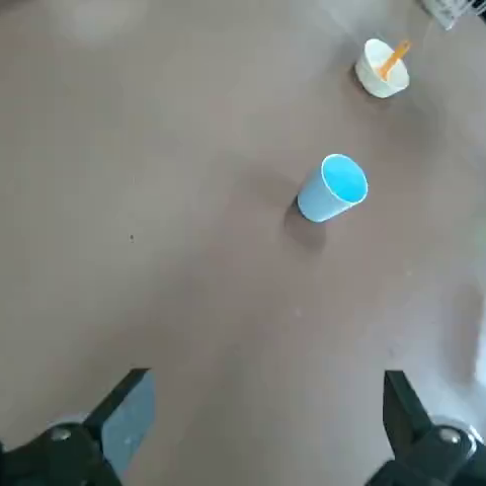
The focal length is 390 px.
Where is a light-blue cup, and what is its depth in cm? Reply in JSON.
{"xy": [324, 189], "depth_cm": 51.3}
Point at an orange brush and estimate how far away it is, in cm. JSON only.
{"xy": [405, 46], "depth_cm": 77.2}
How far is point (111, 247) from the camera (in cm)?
41.6
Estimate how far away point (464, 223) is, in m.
0.82
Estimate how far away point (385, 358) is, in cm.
57.2
